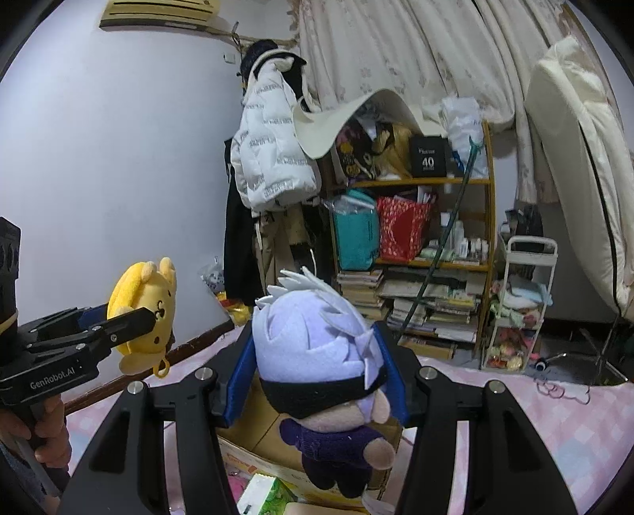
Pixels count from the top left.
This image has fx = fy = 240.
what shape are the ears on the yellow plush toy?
small and rounded

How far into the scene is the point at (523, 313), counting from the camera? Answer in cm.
Maybe 59.3cm.

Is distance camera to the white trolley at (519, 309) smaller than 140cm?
Yes.

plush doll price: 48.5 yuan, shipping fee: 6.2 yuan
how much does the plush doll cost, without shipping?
the plush doll costs 48.5 yuan.

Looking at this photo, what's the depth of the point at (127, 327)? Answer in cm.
12.5cm from the camera.

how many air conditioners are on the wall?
there's one air conditioner, up near the top left.

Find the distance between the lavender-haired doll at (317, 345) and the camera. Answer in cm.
That's 9.0cm.

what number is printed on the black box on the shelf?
the number 40

